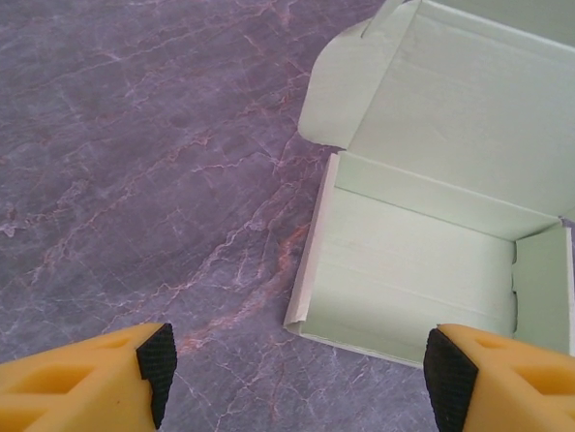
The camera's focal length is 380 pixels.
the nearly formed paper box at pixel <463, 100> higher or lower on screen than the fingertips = higher
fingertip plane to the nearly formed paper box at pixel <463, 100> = 11.0 cm
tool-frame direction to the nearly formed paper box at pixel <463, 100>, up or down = up
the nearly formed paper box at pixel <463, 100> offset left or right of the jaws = 7.4 cm right
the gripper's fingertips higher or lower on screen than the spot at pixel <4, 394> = higher
